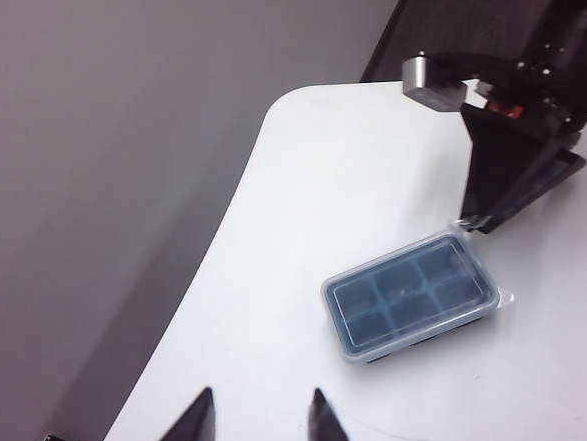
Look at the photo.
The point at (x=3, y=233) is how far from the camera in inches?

22.7 inches

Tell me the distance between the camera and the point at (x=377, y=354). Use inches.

13.0 inches

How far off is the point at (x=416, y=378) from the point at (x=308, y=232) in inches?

6.8 inches

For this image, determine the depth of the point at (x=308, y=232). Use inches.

17.4 inches

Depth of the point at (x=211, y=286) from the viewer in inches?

17.2 inches

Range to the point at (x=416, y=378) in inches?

12.7 inches

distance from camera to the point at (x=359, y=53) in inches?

59.4 inches

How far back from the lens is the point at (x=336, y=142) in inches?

20.3 inches

